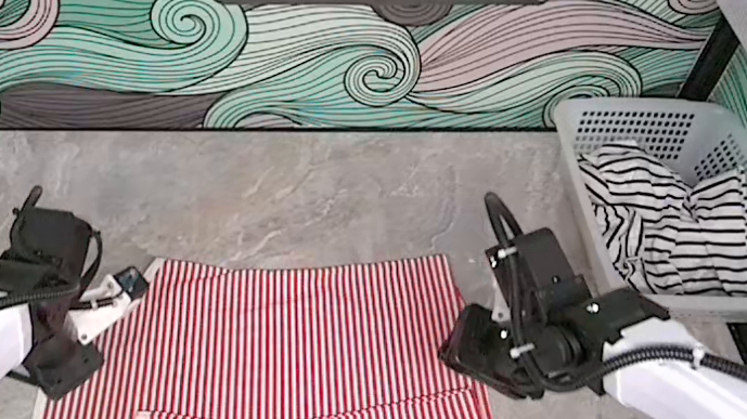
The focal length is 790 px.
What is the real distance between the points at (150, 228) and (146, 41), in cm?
27.7
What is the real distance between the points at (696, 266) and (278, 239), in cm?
56.0
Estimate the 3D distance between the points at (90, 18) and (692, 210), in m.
0.888
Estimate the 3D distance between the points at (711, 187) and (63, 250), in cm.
87.6
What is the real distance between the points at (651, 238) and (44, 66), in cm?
88.4
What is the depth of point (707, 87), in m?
1.177
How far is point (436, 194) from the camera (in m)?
1.160
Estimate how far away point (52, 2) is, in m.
1.105
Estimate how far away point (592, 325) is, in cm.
61.1
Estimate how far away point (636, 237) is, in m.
1.061
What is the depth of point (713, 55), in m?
1.135
